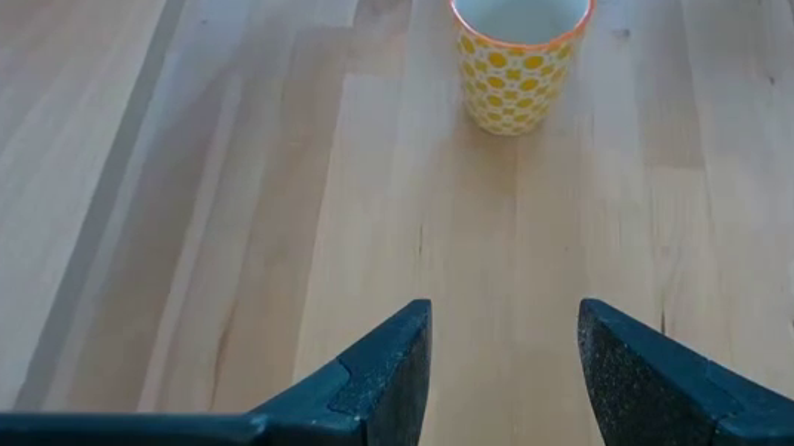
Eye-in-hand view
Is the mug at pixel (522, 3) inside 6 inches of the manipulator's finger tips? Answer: nope
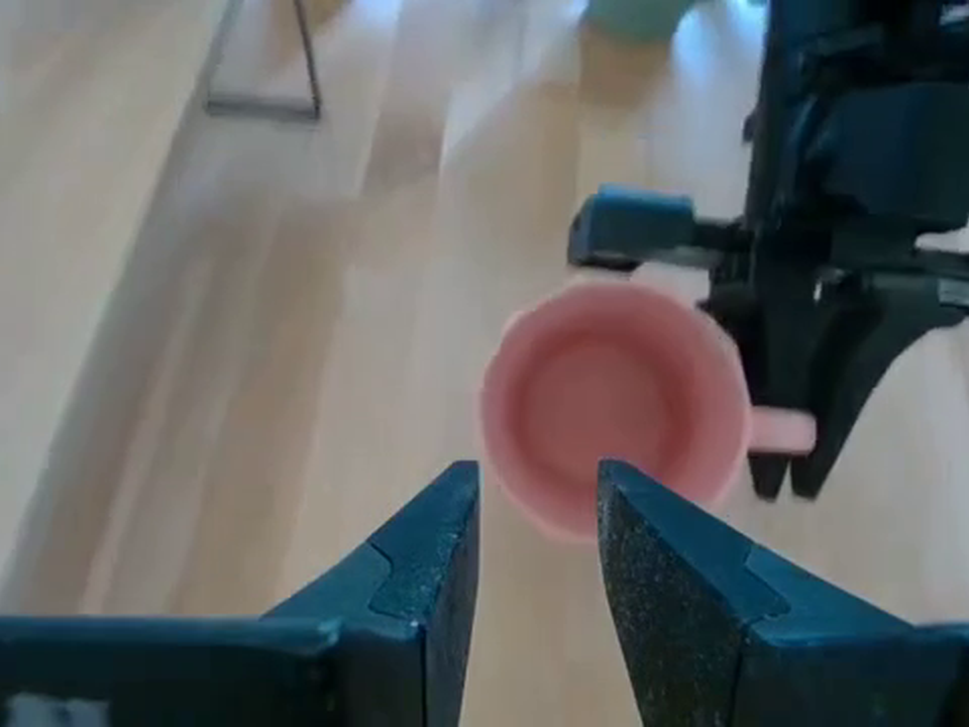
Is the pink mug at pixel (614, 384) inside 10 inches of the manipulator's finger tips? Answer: yep
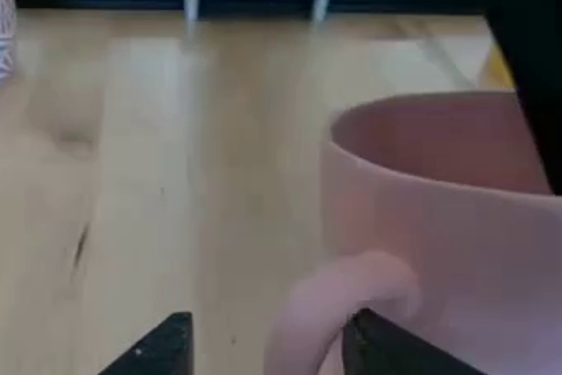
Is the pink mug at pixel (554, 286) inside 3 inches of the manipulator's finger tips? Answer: yep
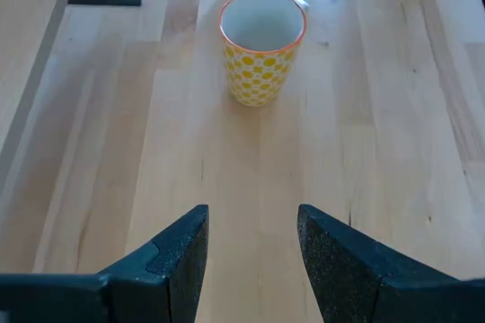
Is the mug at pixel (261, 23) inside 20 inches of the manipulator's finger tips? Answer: yep
